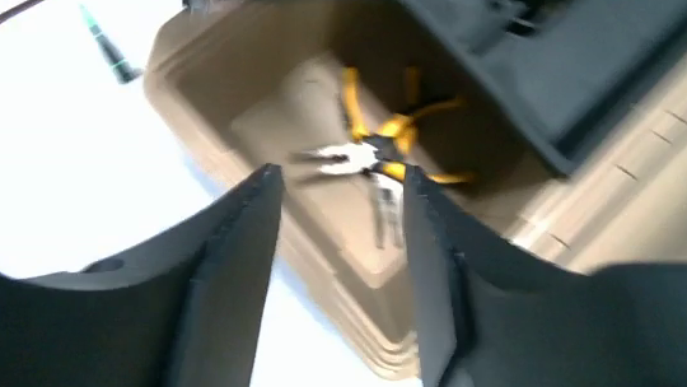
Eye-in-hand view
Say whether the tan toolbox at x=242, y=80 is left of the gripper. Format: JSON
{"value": true}
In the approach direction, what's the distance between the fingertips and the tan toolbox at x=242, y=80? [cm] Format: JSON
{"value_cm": 18.4}
